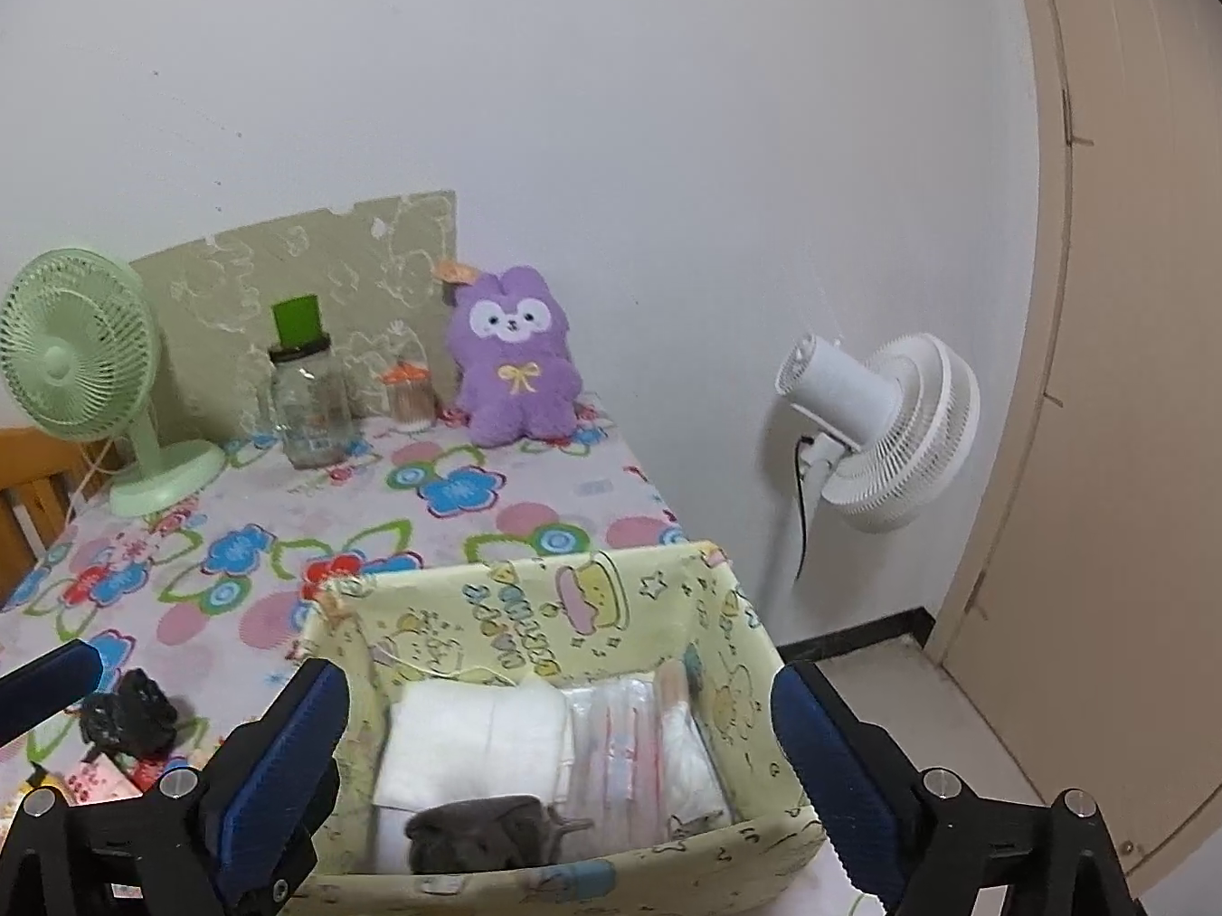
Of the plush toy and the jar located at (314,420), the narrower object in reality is the jar.
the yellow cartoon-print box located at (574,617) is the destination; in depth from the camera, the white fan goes closer
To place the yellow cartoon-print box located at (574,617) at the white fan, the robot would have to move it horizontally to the right in the image.
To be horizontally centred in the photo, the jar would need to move right.
